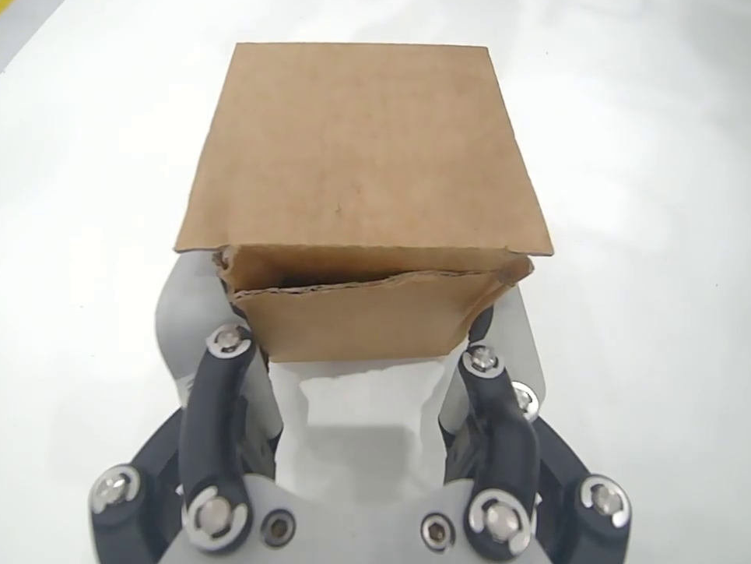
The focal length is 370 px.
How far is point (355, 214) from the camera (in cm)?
8.5
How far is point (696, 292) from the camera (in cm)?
16.9
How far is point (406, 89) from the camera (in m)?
0.109
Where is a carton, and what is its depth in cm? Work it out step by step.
Pixel: (361, 163)
Endpoints: (188, 202), (538, 202)
Apparent size = 538 - 188 = 350 px
Real size ≈ 8.3 cm
Distance = focal length * real size / apparent size = 370 * 8.3 / 350 = 8.8 cm
